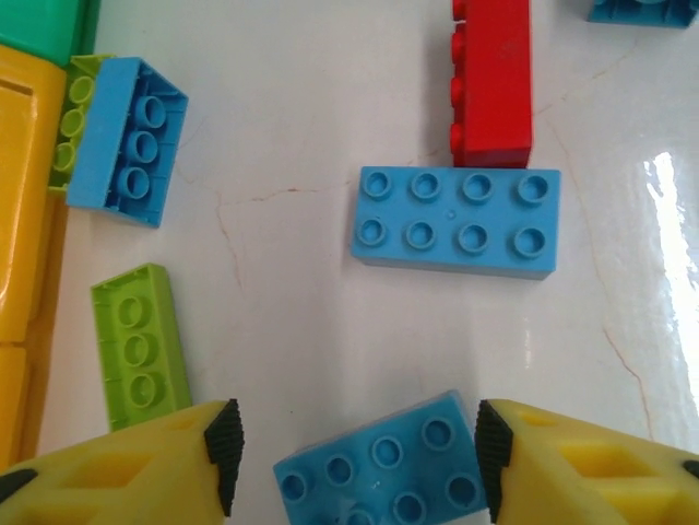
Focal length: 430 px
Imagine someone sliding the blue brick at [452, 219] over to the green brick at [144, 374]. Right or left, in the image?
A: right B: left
B
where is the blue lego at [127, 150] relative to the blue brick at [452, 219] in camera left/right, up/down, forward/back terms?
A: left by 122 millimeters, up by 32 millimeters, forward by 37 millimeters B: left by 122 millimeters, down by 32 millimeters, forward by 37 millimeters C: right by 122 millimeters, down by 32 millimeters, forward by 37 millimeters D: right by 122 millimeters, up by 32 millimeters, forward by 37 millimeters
A
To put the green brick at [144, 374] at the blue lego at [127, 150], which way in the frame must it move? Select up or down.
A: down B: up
B
